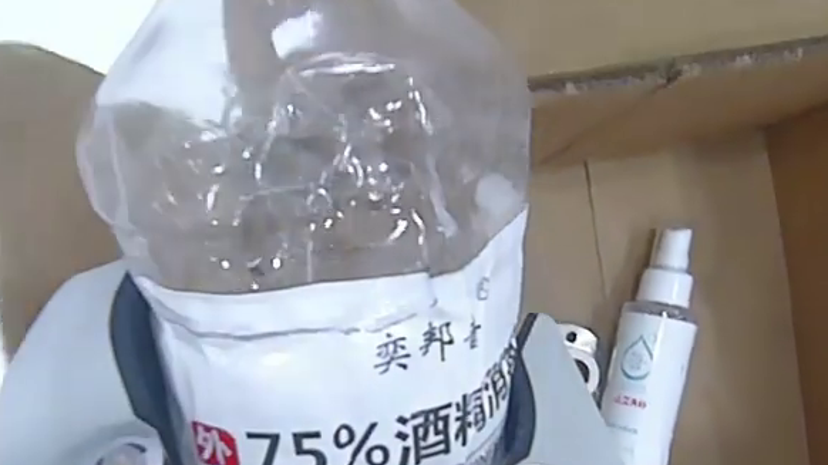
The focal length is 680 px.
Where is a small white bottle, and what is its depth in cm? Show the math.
Location: (648, 369)
Opposite edges: (614, 341), (690, 357)
Size in the image = √((690 - 614)² + (357 - 341)²) = 78 px
Physical size ≈ 3.8 cm
Depth = focal length × physical size / size in the image = 680 × 3.8 / 78 = 33.1 cm
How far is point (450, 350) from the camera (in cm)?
9.0
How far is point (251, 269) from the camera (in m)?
0.082
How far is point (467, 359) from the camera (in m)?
0.092
